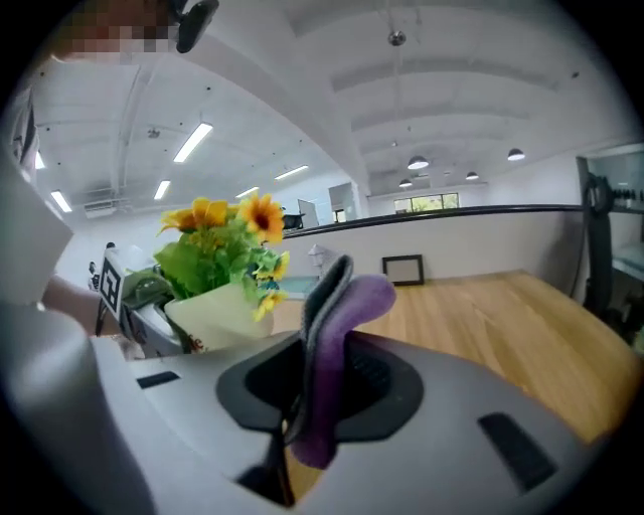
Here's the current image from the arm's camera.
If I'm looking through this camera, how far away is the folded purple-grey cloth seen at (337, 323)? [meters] 0.09 meters
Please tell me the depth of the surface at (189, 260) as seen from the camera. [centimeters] 11 centimeters
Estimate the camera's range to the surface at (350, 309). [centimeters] 9 centimeters
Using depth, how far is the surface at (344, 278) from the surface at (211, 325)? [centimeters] 12 centimeters
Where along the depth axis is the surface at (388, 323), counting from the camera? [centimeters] 35 centimeters
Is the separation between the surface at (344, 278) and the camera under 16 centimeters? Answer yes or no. yes
